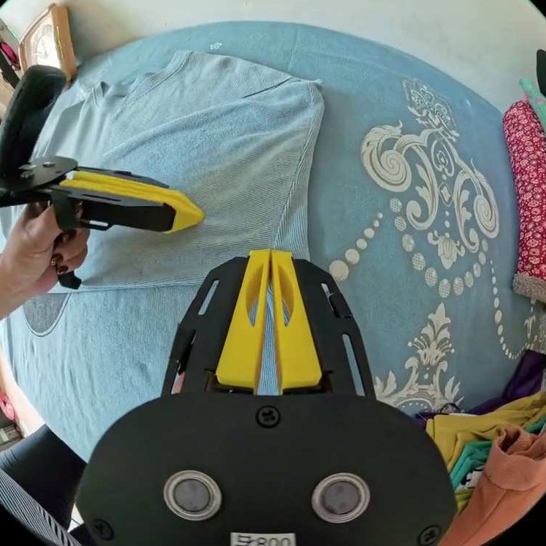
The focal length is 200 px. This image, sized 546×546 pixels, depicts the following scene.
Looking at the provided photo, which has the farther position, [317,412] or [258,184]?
[258,184]

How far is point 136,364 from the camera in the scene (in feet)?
0.74

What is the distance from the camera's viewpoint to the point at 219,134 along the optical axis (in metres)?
0.23

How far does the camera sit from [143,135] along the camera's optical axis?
22.8 centimetres

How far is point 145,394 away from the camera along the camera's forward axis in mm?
223

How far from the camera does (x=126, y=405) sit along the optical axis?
22.3cm

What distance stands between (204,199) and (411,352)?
12.45 inches

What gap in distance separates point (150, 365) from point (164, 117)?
0.36m

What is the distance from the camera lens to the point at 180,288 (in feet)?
0.75

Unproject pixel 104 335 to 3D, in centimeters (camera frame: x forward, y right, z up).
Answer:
(23.1, -24.2, -9.6)

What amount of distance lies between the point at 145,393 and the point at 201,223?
242mm

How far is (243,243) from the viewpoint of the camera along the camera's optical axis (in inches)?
8.78

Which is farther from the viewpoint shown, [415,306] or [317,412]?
[415,306]

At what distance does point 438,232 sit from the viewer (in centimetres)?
21.9

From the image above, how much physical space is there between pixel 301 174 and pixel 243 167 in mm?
71

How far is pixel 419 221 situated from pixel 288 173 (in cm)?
18.0

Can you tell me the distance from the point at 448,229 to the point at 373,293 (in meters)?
0.15

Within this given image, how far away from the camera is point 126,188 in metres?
0.15

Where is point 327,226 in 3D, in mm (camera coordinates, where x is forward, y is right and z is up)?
(226, 63, 52)

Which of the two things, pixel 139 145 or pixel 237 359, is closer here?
pixel 237 359

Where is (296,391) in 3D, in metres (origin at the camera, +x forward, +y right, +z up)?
(0.061, 0.008, -0.039)
